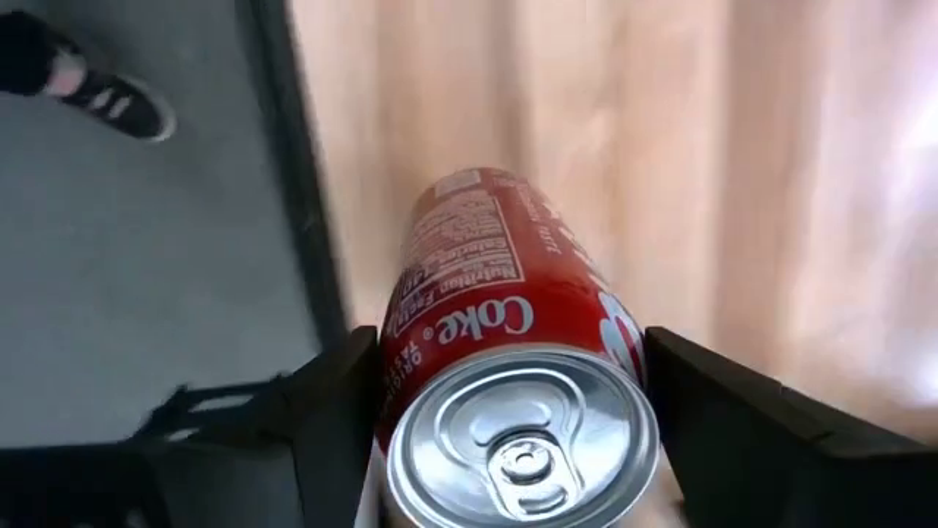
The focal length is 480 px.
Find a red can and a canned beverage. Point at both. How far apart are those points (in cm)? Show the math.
Red can: pixel (500, 286), depth ≈ 9.0 cm
Canned beverage: pixel (519, 427), depth ≈ 8.6 cm
Difference across the image ≈ 2.6 cm
Depth difference = 9.0 − 8.6 = 0.4 cm
Distance = √(difference across the image² + depth difference²) = √(2.6² + 0.4²) = 2.6 cm
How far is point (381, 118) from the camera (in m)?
0.21
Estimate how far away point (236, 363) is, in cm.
108.2
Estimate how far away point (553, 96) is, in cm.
20.9
